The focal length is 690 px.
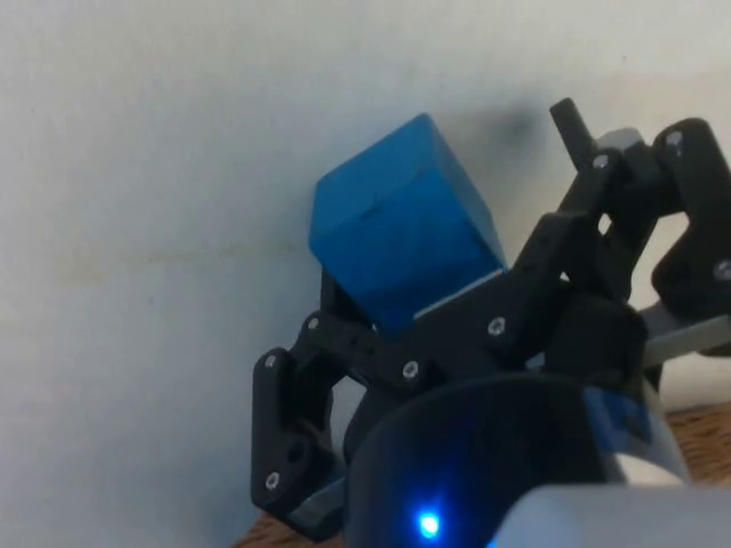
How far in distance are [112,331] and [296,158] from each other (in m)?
0.12

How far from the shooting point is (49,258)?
11.07 inches

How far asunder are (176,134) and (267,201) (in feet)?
0.13

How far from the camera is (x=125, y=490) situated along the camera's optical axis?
359 mm

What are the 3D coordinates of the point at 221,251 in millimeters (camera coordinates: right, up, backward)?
(-59, 14, -279)

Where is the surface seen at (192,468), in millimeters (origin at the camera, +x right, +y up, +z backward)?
(-88, -92, -350)

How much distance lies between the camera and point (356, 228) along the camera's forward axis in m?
0.21

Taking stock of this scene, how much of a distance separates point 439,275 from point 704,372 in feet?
0.55

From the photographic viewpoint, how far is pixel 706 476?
0.920 feet

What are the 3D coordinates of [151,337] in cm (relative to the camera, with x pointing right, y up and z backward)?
(-9.4, -2.2, -30.4)

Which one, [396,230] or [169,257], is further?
[169,257]

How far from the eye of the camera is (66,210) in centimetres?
26.9

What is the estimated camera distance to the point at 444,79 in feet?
0.79

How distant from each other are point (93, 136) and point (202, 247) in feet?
0.19

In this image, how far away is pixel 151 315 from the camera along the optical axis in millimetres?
297

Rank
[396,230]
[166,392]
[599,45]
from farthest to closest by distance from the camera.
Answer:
1. [166,392]
2. [599,45]
3. [396,230]

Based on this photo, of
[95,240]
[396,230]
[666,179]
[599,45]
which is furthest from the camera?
[95,240]

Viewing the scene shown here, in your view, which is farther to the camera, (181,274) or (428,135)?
(181,274)

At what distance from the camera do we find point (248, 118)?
24.8 centimetres

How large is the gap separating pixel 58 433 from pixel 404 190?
22.7 cm

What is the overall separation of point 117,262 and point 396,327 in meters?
0.12

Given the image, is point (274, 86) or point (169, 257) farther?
point (169, 257)

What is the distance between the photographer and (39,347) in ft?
1.01
